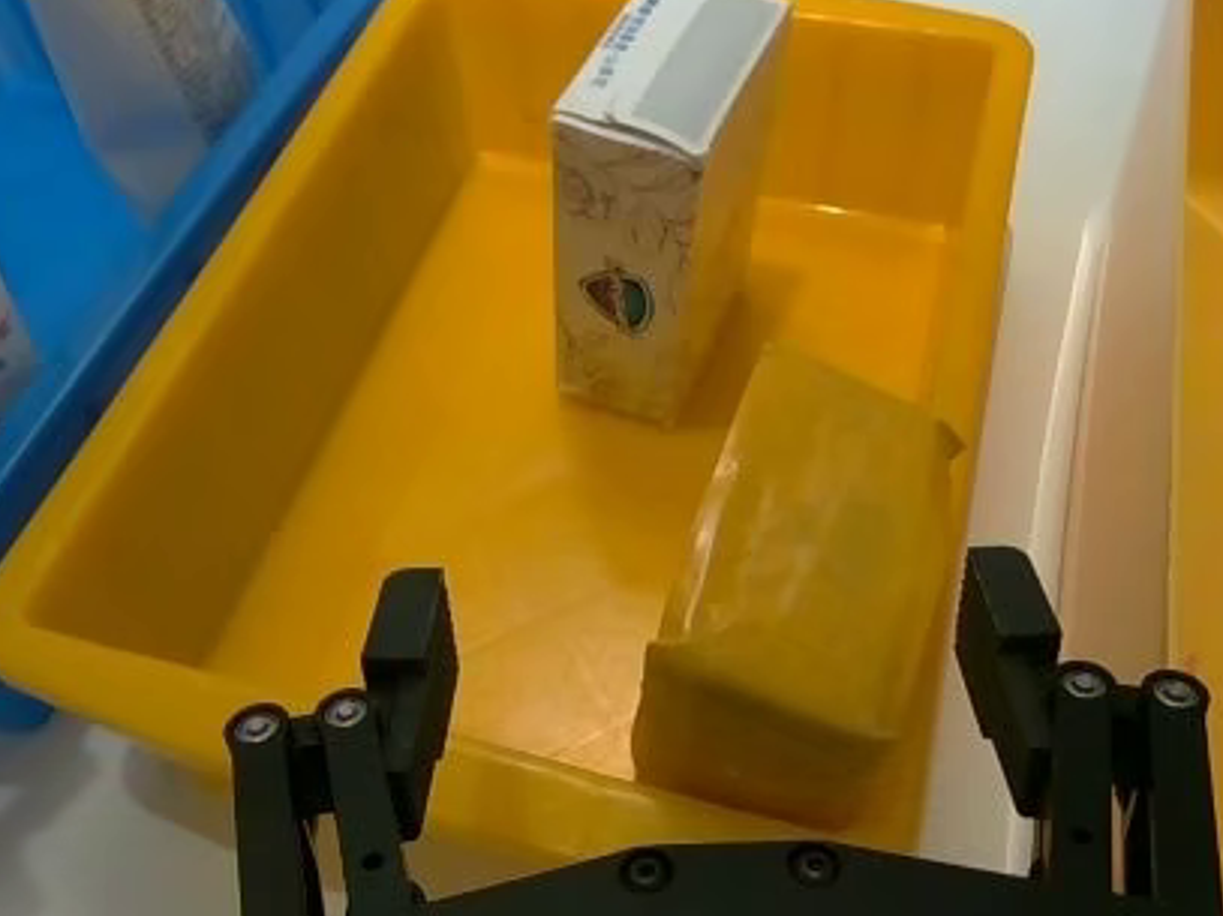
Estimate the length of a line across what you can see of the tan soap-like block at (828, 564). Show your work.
Real size ~ 7.3 cm
Edges: (741, 805), (891, 393)
Size in pixels = sqrt((891 - 741)**2 + (805 - 393)**2) = 438 px
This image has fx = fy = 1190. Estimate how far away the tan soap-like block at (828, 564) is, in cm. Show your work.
Distance = focal length * real size / size in pixels = 1190 * 7.3 / 438 = 19.8 cm
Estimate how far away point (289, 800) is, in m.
0.14
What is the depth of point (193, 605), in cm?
27.7
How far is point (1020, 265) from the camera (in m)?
0.36
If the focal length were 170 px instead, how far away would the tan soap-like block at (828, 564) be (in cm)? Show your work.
Distance = focal length * real size / size in pixels = 170 * 7.3 / 438 = 2.8 cm
